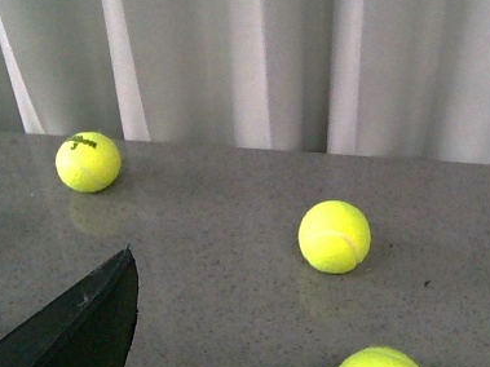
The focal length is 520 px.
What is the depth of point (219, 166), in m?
0.65
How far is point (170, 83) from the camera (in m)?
0.66
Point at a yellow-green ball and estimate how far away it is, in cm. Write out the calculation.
Position in the image: (87, 159)
Endpoints: (56, 162), (120, 162)
Size in the image = 120 - 56 = 64 px
Actual size ≈ 6.7 cm
Distance = focal length * actual size / size in the image = 520 * 6.7 / 64 = 54.4 cm
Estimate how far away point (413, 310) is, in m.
0.45
